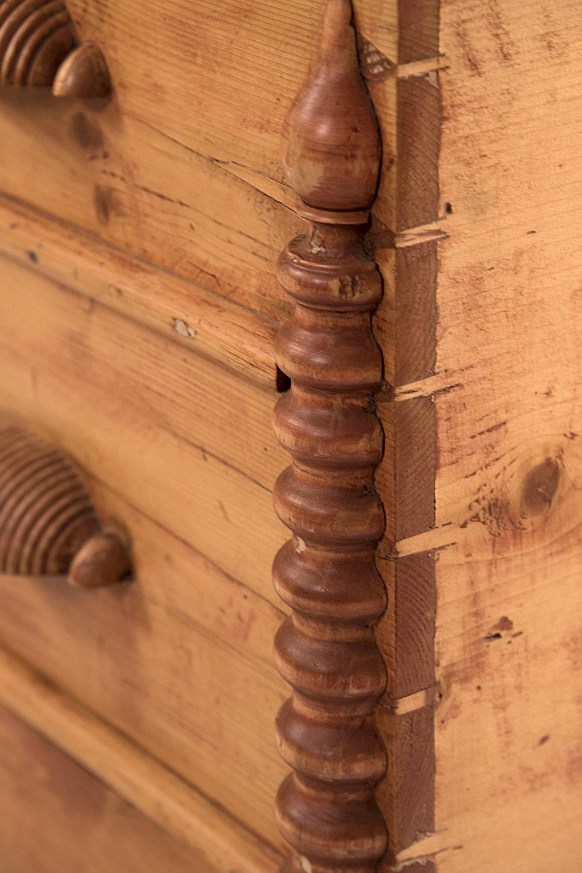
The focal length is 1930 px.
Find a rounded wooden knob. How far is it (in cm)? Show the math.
Pixel: (100, 561)
Opposite edges: (71, 584), (124, 543)
Size in pixels = √((124 − 71)² + (584 − 543)²) = 67 px
Real size ≈ 2.4 cm
Distance from the camera = focal length × real size / size in pixels = 1930 × 2.4 / 67 = 69.1 cm
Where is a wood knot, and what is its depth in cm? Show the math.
Pixel: (539, 489)
Opposite edges: (526, 518), (552, 460)
Size in pixels = √((552 − 526)² + (518 − 460)²) = 64 px
Real size ≈ 1.9 cm
Distance from the camera = focal length × real size / size in pixels = 1930 × 1.9 / 64 = 57.3 cm
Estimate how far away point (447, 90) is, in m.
0.517
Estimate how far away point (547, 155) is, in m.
0.545
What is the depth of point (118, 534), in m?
0.700
